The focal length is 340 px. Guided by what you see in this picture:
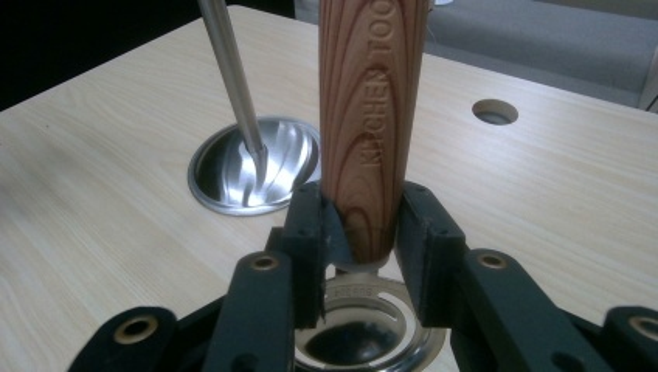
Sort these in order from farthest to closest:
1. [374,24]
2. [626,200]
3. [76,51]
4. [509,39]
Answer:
[509,39] → [76,51] → [626,200] → [374,24]

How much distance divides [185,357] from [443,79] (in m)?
0.442

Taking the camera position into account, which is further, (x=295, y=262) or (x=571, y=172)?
(x=571, y=172)

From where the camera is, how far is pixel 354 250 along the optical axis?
0.316 feet

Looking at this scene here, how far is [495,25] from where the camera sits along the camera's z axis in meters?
1.872

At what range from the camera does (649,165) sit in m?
0.318

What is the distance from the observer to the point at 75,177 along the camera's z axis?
36.3cm

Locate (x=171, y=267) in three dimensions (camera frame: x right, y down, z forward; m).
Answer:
(-0.132, 0.069, 0.282)

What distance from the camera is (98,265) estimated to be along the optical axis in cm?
28.9

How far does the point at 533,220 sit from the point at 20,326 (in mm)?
420

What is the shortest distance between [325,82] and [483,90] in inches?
15.39

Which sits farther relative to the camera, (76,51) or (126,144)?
(76,51)

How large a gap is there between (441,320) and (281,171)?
0.276m

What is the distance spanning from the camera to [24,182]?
0.364 metres

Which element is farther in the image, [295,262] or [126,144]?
[126,144]

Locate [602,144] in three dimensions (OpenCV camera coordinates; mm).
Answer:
(279, -41, 340)

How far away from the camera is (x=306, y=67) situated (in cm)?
47.4

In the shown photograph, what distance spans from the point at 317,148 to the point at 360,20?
288mm

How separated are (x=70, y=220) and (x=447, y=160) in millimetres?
374

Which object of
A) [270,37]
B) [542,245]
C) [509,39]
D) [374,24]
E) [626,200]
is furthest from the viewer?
[509,39]

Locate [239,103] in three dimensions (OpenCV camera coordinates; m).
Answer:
(-0.079, -0.074, 0.302)

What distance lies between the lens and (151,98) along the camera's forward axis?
0.451 metres

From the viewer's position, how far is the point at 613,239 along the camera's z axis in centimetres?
27.0
